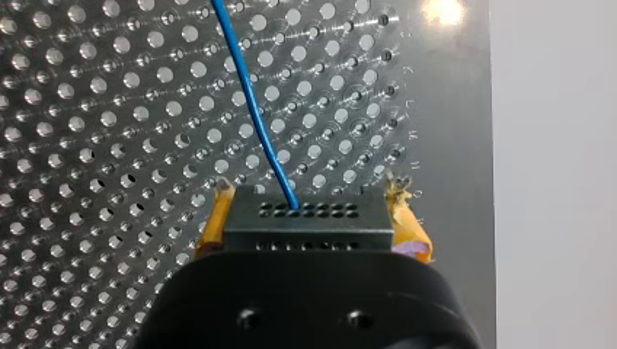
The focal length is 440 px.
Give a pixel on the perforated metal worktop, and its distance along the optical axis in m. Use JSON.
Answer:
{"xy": [88, 109], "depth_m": 0.296}

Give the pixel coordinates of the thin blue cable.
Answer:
(251, 93)

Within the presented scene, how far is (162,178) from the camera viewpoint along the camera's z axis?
0.31 metres

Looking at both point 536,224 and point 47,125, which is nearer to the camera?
point 47,125

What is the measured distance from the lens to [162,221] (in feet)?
1.05

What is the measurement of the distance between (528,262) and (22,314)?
40.6cm

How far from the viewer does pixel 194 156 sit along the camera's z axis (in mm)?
307

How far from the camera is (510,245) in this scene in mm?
356

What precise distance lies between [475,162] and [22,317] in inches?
14.32

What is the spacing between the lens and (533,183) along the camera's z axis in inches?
13.53

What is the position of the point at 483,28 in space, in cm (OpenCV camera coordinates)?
(11.3, -10.3, 28.7)

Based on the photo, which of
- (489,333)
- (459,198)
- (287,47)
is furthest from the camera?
(489,333)

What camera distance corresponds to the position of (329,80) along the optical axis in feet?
0.96

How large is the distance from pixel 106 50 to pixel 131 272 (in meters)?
0.16

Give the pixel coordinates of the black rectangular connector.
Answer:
(309, 221)

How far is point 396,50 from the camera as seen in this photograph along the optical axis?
0.947ft

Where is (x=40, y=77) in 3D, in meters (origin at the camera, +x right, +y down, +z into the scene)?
(-0.177, -0.071, 0.288)

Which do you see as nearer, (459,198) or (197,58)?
(197,58)

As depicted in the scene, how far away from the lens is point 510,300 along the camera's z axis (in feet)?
1.21

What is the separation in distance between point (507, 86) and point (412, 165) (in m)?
0.09
